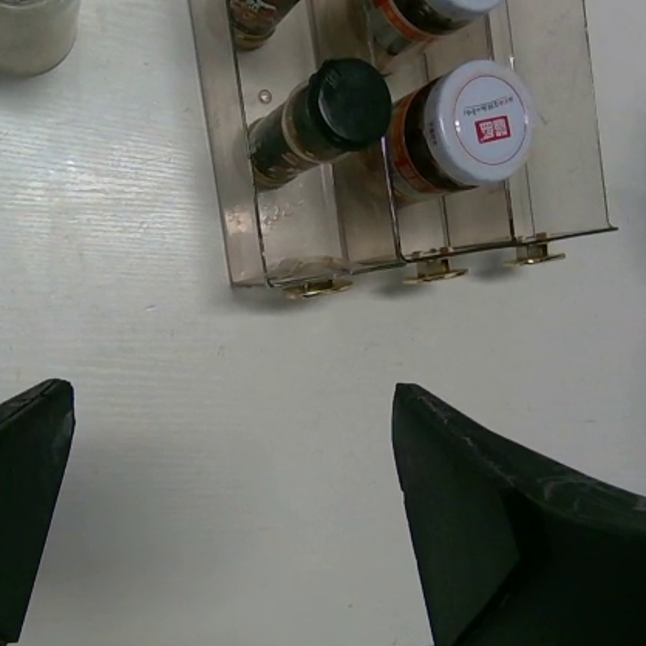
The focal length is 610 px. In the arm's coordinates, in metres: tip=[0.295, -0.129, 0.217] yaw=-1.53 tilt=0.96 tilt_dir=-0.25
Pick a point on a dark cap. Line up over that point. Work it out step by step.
Dark cap: pixel (350, 104)
Spot straight below the gripper: (107, 362)
Gap right in the picture ~ 0.087 m
Gap up in the picture ~ 0.116 m
Picture right, in the arm's axes = (cos(yaw), sin(yaw)) = (cos(-1.53), sin(-1.53)) = (0.041, -0.999)
Picture up, in the arm's axes = (-sin(yaw), cos(yaw)) = (0.999, 0.041)
Move = gap right * picture right + gap up * picture up = 0.087 * (0.041, -0.999) + 0.116 * (0.999, 0.041) = (0.119, -0.082) m
Goal = tip + move = (0.295, -0.129) + (0.119, -0.082) = (0.414, -0.211) m
Length of the move = sqrt(0.119**2 + (-0.082)**2) = 0.145 m
Lined up already (within 0.02 m)? 0.145 >= 0.02, so no
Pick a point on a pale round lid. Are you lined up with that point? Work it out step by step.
Pale round lid: pixel (481, 112)
Spot straight below the gripper: (107, 362)
Gap right in the picture ~ 0.166 m
Gap up in the picture ~ 0.126 m
Picture right, in the arm's axes = (cos(yaw), sin(yaw)) = (cos(-1.53), sin(-1.53)) = (0.041, -0.999)
Picture up, in the arm's axes = (-sin(yaw), cos(yaw)) = (0.999, 0.041)
Move = gap right * picture right + gap up * picture up = 0.166 * (0.041, -0.999) + 0.126 * (0.999, 0.041) = (0.133, -0.161) m
Goal = tip + move = (0.295, -0.129) + (0.133, -0.161) = (0.428, -0.290) m
Length of the move = sqrt(0.133**2 + (-0.161)**2) = 0.209 m
Lined up (within 0.02 m)? 0.209 >= 0.02, so no
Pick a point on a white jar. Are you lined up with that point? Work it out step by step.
White jar: pixel (10, 0)
Spot straight below the gripper: (107, 362)
Gap right in the picture ~ -0.052 m
Gap up in the picture ~ 0.148 m
Picture right, in the arm's axes = (cos(yaw), sin(yaw)) = (cos(-1.53), sin(-1.53)) = (0.041, -0.999)
Picture up, in the arm's axes = (-sin(yaw), cos(yaw)) = (0.999, 0.041)
Move = gap right * picture right + gap up * picture up = -0.052 * (0.041, -0.999) + 0.148 * (0.999, 0.041) = (0.146, 0.058) m
Goal = tip + move = (0.295, -0.129) + (0.146, 0.058) = (0.441, -0.071) m
Length of the move = sqrt(0.146**2 + 0.058**2) = 0.157 m
Lined up (within 0.02 m)? 0.157 >= 0.02, so no
